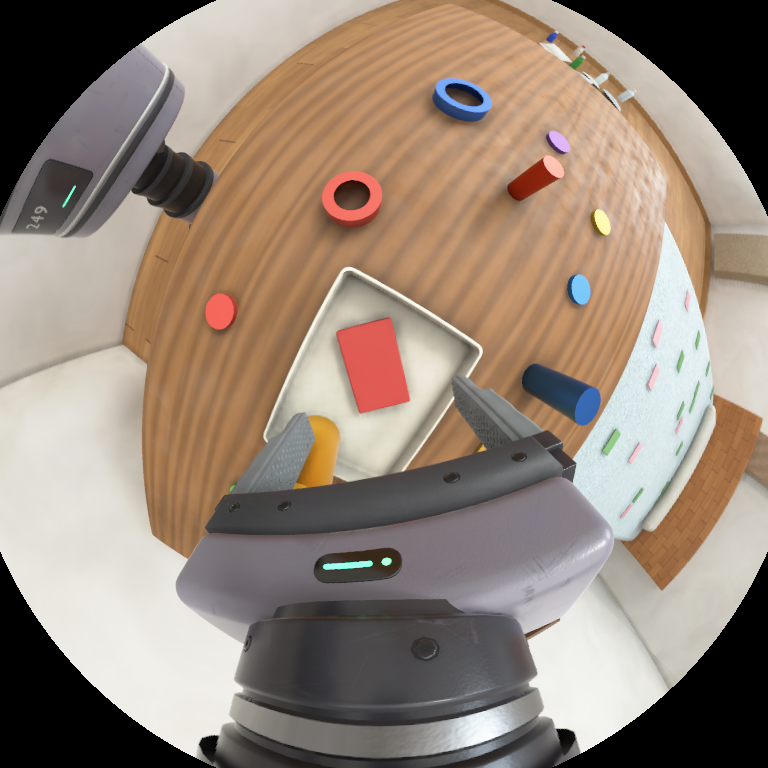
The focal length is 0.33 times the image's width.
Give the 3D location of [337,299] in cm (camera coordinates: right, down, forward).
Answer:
(-4.2, -7.6, 21.5)

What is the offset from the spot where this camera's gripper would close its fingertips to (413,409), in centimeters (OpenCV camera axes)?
(3.2, 0.6, 6.6)

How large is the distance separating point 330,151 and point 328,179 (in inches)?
1.46

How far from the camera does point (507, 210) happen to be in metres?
0.20

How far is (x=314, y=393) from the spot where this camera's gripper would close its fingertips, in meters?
0.09

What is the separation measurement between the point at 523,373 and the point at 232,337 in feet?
1.02

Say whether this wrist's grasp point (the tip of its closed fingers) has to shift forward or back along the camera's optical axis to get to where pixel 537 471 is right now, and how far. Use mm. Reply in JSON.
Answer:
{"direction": "back", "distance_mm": 130}

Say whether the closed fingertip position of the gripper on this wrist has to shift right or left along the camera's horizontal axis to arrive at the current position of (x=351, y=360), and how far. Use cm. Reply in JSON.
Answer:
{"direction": "left", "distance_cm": 2.6}

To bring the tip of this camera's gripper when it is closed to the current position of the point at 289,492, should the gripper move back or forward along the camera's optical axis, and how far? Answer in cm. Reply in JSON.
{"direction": "back", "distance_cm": 11.1}

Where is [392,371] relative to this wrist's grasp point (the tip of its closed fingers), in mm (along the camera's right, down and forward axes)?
(10, -30, 41)

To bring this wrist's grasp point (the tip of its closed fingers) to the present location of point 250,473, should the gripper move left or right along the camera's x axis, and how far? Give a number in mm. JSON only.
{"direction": "left", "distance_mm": 64}

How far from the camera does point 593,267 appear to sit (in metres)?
0.22

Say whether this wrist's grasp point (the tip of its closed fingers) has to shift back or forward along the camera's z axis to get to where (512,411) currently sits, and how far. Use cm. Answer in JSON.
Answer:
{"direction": "back", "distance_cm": 7.6}

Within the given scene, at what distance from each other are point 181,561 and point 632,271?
1.16 metres

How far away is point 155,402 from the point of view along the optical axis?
23.5 centimetres

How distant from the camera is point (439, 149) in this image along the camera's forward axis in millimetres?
176

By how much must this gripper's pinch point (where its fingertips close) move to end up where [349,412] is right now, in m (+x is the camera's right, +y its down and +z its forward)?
(-0.032, 0.009, 0.063)

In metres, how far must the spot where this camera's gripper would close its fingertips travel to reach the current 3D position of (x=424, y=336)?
0.09

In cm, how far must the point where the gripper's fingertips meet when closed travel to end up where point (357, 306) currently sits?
9.7

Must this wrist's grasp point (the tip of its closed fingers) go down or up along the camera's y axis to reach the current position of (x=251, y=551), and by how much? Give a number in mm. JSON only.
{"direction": "down", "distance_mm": 24}
